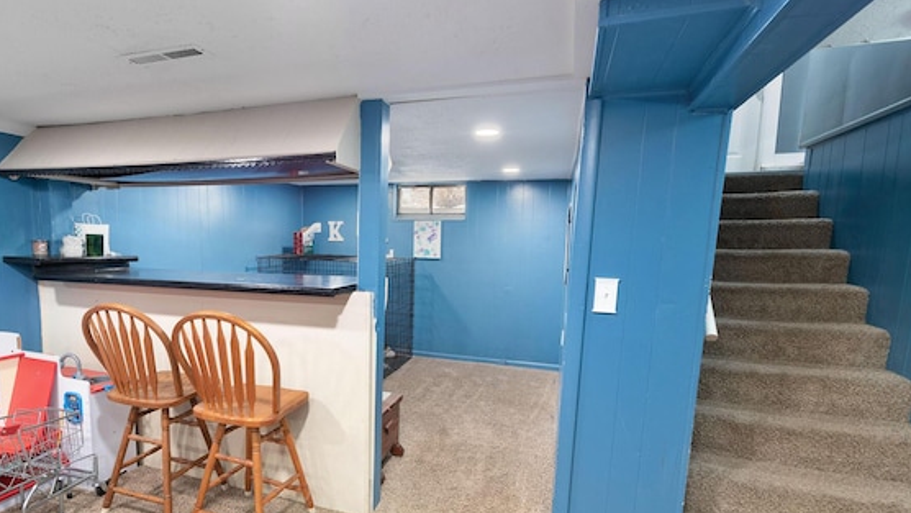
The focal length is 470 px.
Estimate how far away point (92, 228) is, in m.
2.963
